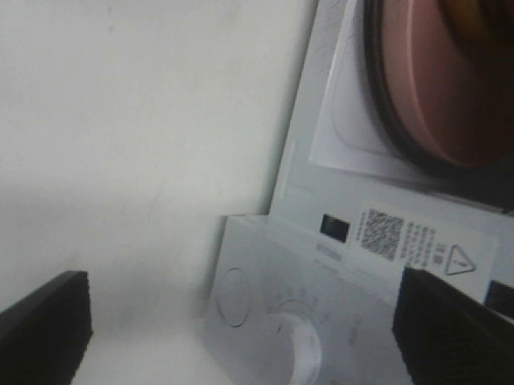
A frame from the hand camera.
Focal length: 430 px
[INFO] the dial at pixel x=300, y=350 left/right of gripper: right
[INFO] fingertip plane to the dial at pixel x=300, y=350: 62 millimetres
